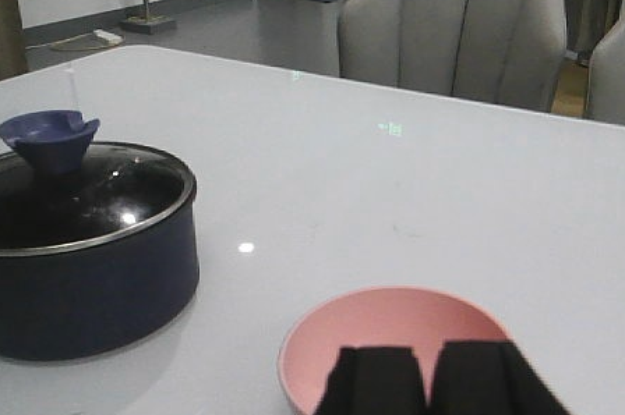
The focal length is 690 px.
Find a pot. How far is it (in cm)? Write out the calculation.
Location: (85, 262)
Endpoints: (84, 128), (84, 355)
Size in the image = 355 − 128 = 227 px
Real size ≈ 14.8 cm
Depth = focal length × real size ÷ size in the image = 690 × 14.8 ÷ 227 = 45.0 cm
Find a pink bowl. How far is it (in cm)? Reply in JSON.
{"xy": [413, 318], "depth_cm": 44.2}
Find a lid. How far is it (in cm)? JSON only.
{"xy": [27, 210], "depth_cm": 43.6}
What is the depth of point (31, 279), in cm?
41.4
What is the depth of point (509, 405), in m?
0.096
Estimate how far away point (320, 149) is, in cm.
78.8
